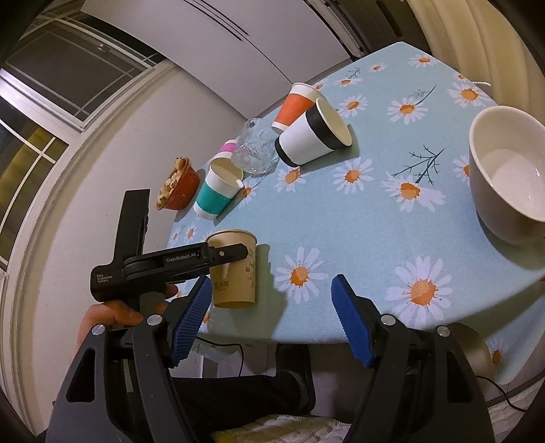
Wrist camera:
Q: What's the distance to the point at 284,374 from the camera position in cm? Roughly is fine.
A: approx. 49 cm
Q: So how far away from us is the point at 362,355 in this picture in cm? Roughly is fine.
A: approx. 7 cm
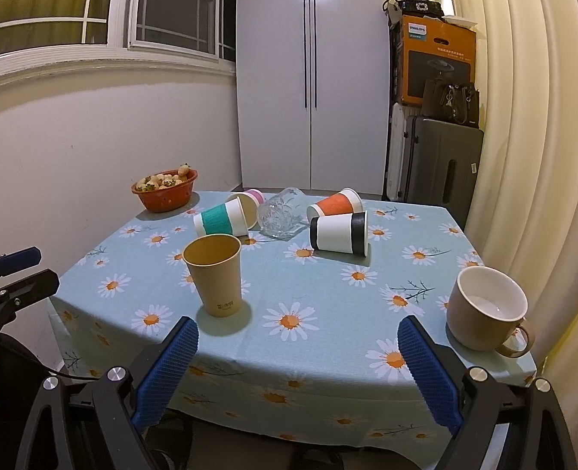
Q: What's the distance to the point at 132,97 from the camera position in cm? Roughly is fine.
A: approx. 79 cm
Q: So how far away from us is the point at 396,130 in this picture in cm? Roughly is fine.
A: approx. 144 cm
